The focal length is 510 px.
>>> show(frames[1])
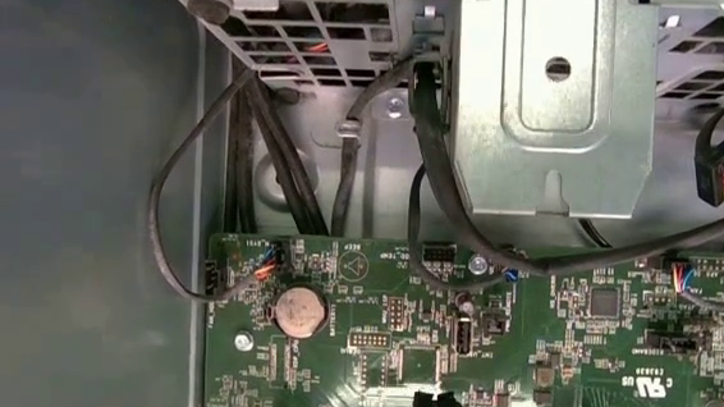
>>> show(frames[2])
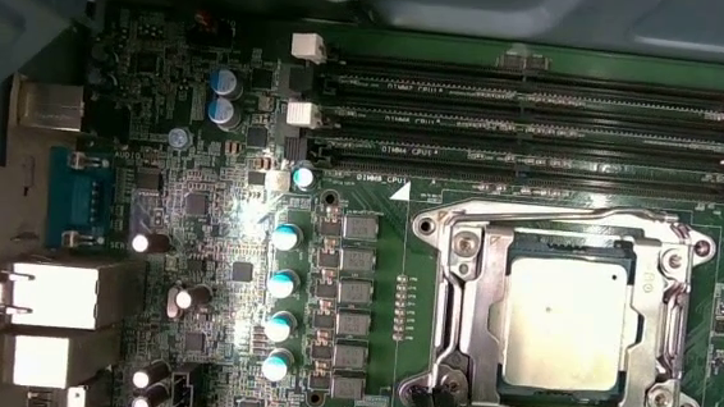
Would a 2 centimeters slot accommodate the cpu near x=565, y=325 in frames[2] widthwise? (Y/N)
N
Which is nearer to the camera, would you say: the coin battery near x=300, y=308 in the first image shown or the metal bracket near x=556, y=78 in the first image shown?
The metal bracket is nearer.
